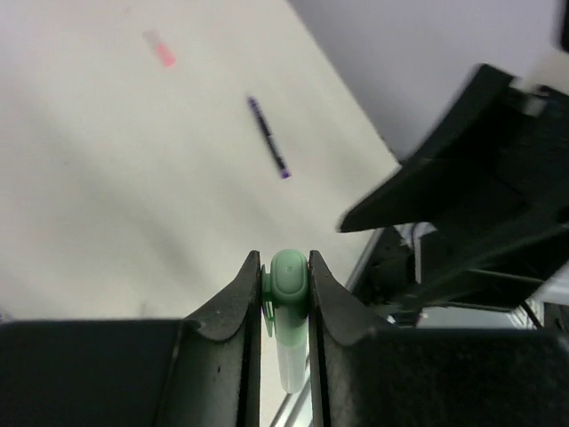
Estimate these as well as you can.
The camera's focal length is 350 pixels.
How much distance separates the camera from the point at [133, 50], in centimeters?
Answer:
36.7 centimeters
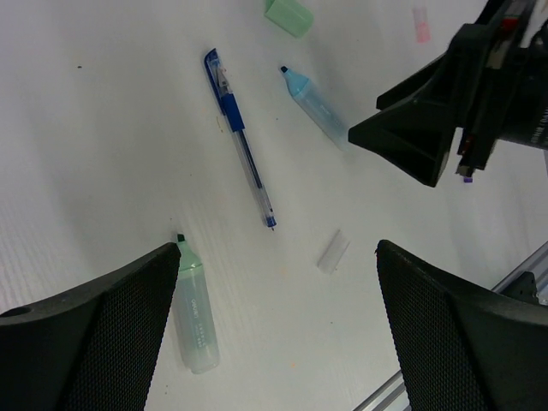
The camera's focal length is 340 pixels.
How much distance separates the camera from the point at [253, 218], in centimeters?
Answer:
28.2 centimeters
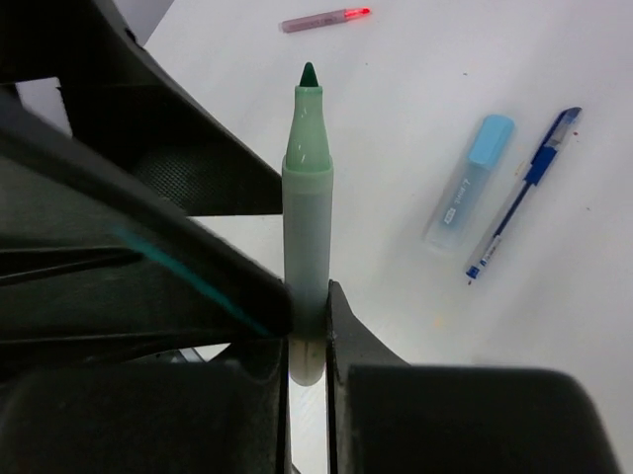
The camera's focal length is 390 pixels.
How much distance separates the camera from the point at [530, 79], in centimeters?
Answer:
31.0 centimeters
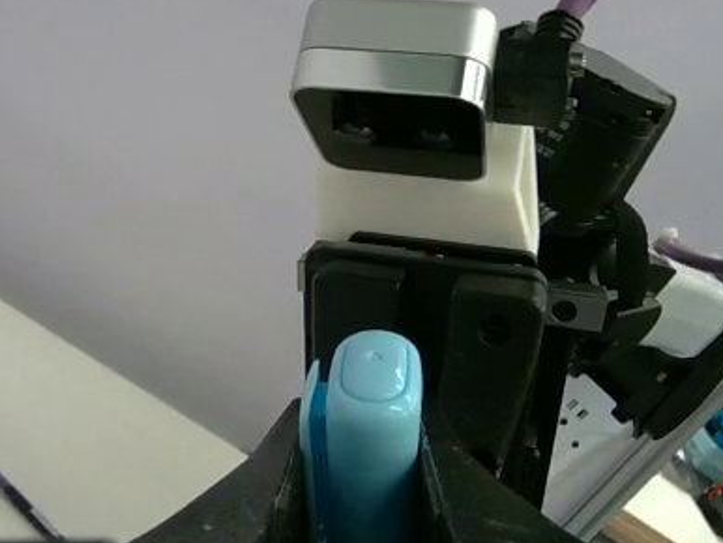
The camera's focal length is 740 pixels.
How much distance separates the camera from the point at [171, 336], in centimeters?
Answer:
84.4 centimeters
